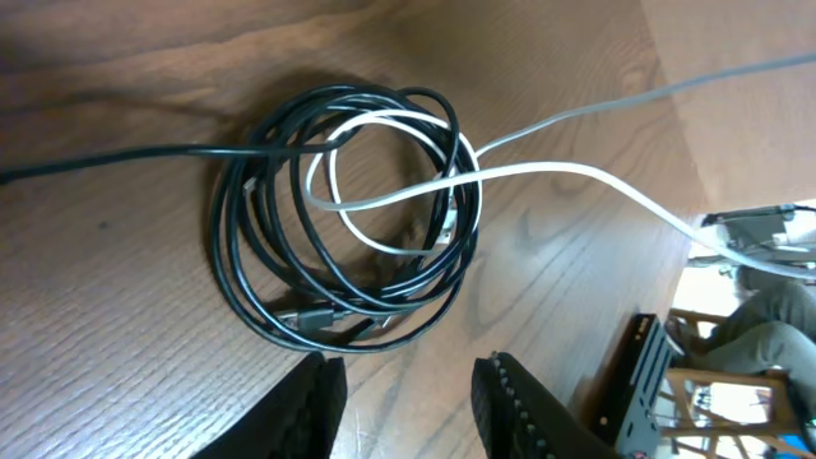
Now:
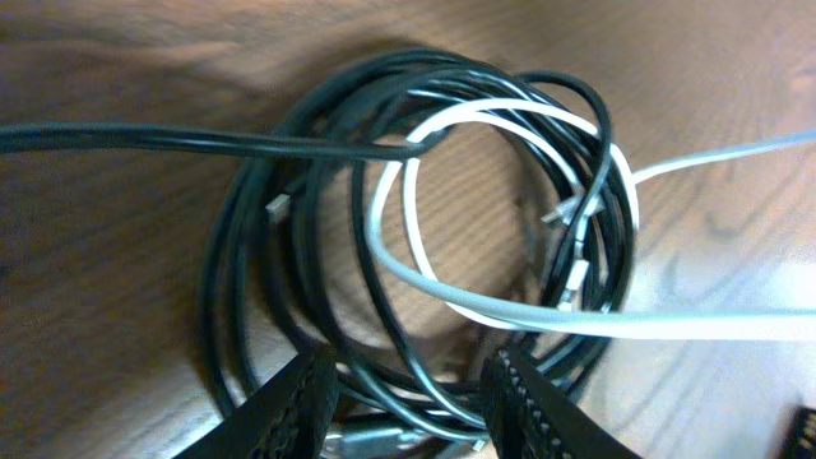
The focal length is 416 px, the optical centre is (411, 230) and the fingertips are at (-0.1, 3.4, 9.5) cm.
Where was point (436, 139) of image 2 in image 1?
[347, 137]
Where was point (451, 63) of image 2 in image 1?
[352, 90]
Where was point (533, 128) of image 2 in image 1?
[411, 125]
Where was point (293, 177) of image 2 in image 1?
[257, 168]
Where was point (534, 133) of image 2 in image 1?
[413, 128]
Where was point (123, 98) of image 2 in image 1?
[151, 129]
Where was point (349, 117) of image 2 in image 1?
[289, 129]
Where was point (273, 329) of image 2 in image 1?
[252, 255]
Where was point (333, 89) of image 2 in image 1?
[277, 113]
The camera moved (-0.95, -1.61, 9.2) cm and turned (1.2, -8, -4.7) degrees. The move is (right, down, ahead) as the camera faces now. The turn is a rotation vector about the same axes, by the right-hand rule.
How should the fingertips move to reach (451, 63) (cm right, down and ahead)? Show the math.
Same point in image 1: (352, 90)
Lens distortion: small
Corrected for the turn = (352, 90) rotated by (-1.2, 8, 4.7) degrees = (422, 99)
Disparity in y = 99 - 63 = 36 px
Pixels from centre = 99 - 230 = -131 px
Depth = (focal length × move down - pixels from centre × move ahead) / disparity = (416 × (-1.61) - (-131) × 9.2) / 36 = (-669.76 - (-1205.2)) / 36 = 535.44 / 36 = 14.9 cm
Right of the camera = (x - centre x) × depth / focal length = (451 - 411) × 14.9 / 416 = 1.4 cm
Down from the camera = (y - centre y) × depth / focal length = (63 - 230) × 14.9 / 416 = -6.0 cm
Offset = (right, down, depth) - fingertips = (1.4, -6.0, 14.9) - (-0.1, 3.4, 9.5) = (1.5, -9.4, 5.4) cm
Between the fingers? no
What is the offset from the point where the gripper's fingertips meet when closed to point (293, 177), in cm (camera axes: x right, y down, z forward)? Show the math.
Same point in image 1: (257, 168)
Lens distortion: small
Corrected for the turn = (257, 168) rotated by (-1.2, 8, 4.7) degrees = (325, 170)
Disparity in x = 325 - 293 = 32 px
Pixels from centre = 325 - 411 = -86 px
Depth = (focal length × move right - pixels from centre × move ahead) / disparity = (416 × (-0.95) - (-86) × 9.2) / 32 = (-395.2 - (-791.2)) / 32 = 396 / 32 = 12.4 cm
Right of the camera = (x - centre x) × depth / focal length = (293 - 411) × 12.4 / 416 = -3.5 cm
Down from the camera = (y - centre y) × depth / focal length = (177 - 230) × 12.4 / 416 = -1.6 cm
Offset = (right, down, depth) - fingertips = (-3.5, -1.6, 12.4) - (-0.1, 3.4, 9.5) = (-3.4, -5.0, 2.9) cm
Between the fingers? no
